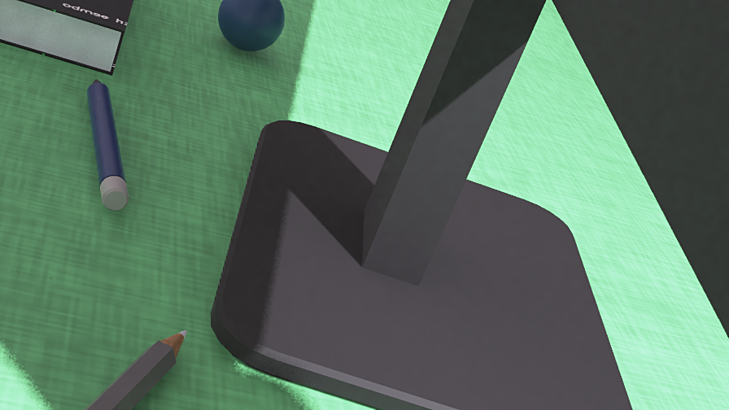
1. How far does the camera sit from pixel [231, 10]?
Pixel [231, 10] lies at roughly 0.653 m from the camera.
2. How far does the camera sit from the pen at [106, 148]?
The pen at [106, 148] lies at roughly 0.473 m from the camera.
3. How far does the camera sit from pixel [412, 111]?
Pixel [412, 111] lies at roughly 0.469 m from the camera.
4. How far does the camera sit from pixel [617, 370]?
Pixel [617, 370] lies at roughly 0.463 m from the camera.
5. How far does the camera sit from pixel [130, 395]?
Pixel [130, 395] lies at roughly 0.338 m from the camera.
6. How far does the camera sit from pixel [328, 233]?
Pixel [328, 233] lies at roughly 0.478 m from the camera.
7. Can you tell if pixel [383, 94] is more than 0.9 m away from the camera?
no
